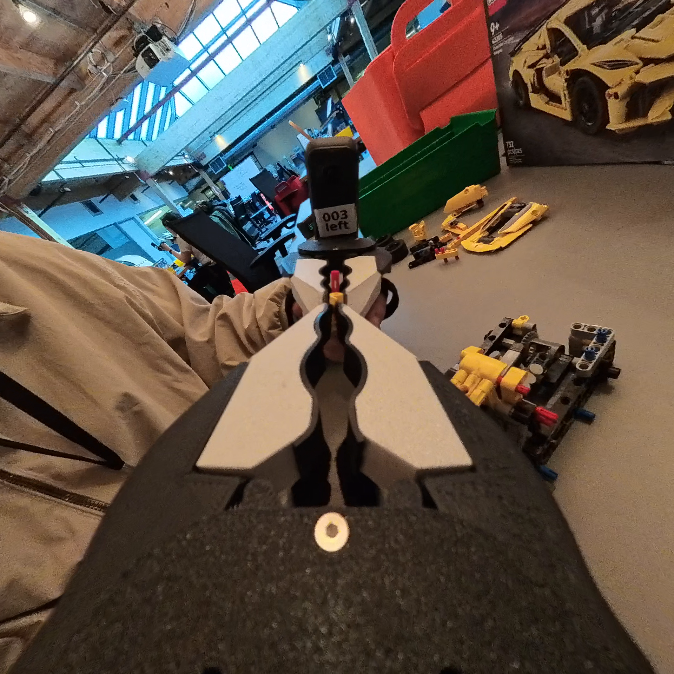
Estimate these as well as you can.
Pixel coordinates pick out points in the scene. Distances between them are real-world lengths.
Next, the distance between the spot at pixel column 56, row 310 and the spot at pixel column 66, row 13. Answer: About 533cm
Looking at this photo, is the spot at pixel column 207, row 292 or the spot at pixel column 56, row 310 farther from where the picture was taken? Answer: The spot at pixel column 207, row 292
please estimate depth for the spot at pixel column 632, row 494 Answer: About 15cm
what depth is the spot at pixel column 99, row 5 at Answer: About 333cm
